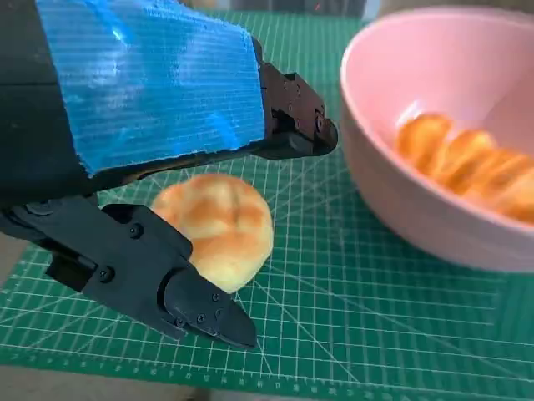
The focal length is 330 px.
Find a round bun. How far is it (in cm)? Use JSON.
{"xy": [219, 228], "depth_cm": 18.0}
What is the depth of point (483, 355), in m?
0.184
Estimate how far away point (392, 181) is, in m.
0.151
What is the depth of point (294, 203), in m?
0.245
